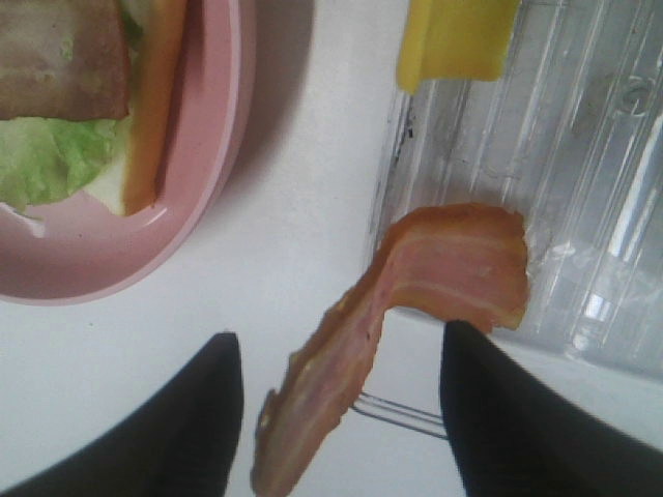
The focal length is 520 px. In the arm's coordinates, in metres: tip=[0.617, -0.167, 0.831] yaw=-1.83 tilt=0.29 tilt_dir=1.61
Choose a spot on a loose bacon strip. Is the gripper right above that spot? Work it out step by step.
Loose bacon strip: at (440, 273)
Spot straight below the gripper: (332, 364)
Gap right in the image ≈ 0.021 m
Gap up in the image ≈ -0.009 m, ignoring height (the point only appears above the landing spot because of the viewpoint)
Image right, in the arm's axes = (cos(yaw), sin(yaw)) = (cos(-1.83), sin(-1.83)) = (-0.256, -0.967)
Image up, in the arm's axes = (-sin(yaw), cos(yaw)) = (0.967, -0.256)
Move = gap right × image right + gap up × image up = 0.021 × (-0.256, -0.967) + (-0.009) × (0.967, -0.256) = (-0.014, -0.018) m
Goal = tip + move = (0.617, -0.167) + (-0.014, -0.018) = (0.603, -0.185) m
Distance to move = √((-0.014)² + (-0.018)²) = 0.023 m
Lined up (within 0.02 m)? 0.023 ≥ 0.02, so no
